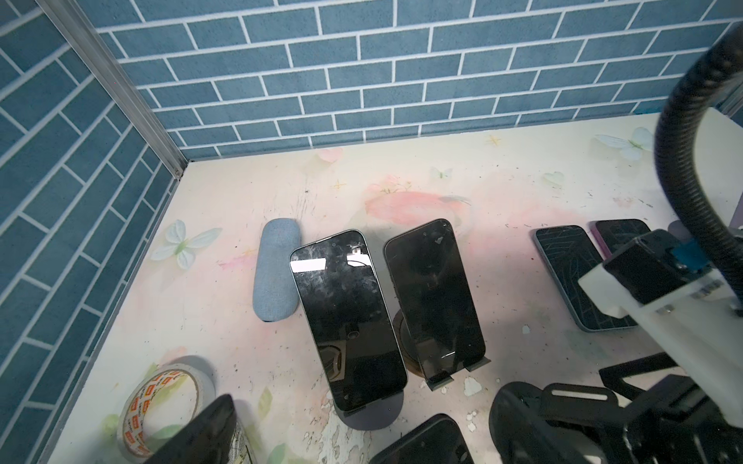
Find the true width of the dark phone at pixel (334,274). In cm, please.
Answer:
7 cm.
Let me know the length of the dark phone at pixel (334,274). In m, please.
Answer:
0.14 m.
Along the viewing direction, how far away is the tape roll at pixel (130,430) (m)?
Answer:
0.29 m.
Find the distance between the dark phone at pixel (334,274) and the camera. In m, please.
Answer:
0.23 m.
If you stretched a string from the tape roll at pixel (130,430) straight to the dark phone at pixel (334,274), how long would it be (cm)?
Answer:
29 cm.
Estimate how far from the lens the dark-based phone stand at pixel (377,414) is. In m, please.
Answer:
0.29 m.
